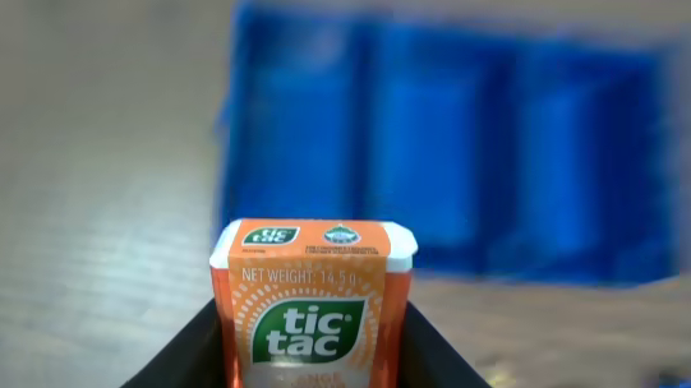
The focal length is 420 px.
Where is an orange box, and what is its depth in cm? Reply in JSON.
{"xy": [309, 275], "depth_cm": 6.7}
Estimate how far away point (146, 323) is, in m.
0.286
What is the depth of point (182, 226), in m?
0.297
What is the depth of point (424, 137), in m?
0.322
